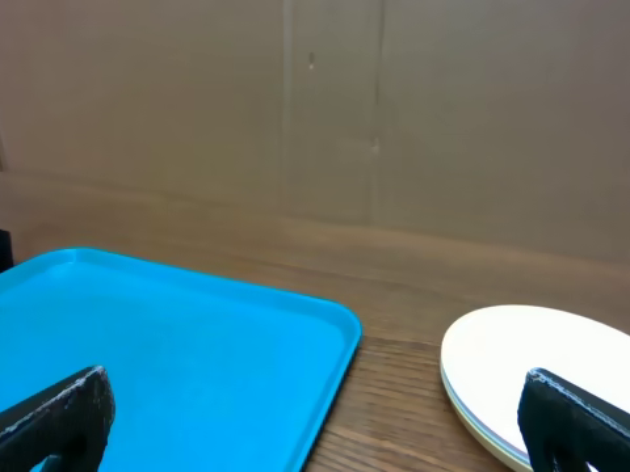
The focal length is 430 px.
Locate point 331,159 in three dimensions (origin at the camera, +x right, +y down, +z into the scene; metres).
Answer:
(0.025, -0.116, 0.644)

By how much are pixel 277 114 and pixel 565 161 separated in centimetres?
39.9

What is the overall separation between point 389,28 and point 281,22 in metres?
0.154

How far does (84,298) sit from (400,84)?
0.468 meters

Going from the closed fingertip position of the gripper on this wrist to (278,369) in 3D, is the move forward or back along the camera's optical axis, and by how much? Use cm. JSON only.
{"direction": "forward", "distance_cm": 27.3}

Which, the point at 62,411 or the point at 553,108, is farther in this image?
the point at 553,108

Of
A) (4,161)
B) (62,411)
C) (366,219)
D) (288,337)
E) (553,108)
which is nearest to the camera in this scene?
(62,411)

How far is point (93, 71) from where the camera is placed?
2.457 ft

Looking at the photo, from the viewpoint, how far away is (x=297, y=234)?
63.2 cm

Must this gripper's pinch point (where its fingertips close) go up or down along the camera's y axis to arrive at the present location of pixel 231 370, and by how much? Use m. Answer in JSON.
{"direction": "down", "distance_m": 0.081}

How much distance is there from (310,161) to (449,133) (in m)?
0.209

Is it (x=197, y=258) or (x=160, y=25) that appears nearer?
(x=197, y=258)

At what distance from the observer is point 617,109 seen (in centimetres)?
48.7

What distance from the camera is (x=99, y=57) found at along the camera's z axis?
0.733m

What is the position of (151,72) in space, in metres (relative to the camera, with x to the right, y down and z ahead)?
(-0.272, -0.273, 0.705)

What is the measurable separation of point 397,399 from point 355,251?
0.859 feet

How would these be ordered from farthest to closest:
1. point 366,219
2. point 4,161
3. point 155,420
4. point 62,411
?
point 4,161, point 366,219, point 155,420, point 62,411

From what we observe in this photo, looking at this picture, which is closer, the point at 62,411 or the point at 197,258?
the point at 62,411

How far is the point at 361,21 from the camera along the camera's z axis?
0.555 m

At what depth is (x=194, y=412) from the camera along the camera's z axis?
12.77 inches

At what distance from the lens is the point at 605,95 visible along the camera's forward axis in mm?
486

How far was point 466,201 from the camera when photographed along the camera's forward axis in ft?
1.944

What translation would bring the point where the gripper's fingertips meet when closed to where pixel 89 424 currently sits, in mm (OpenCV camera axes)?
(-46, 4, -9)

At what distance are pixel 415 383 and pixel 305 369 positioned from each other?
94 mm

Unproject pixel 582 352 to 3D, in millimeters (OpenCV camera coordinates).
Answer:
(241, 105, 381)

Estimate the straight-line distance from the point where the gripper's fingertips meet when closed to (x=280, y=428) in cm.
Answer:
24.3

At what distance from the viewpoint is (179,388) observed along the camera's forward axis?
1.137 feet
